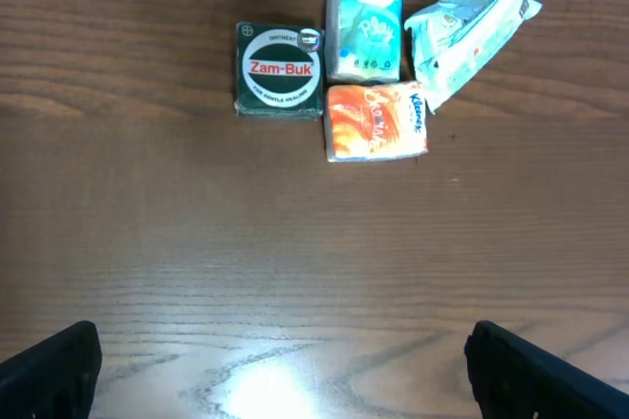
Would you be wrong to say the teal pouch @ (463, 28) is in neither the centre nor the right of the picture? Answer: yes
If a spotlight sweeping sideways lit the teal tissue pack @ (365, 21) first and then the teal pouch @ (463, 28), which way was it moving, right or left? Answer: right
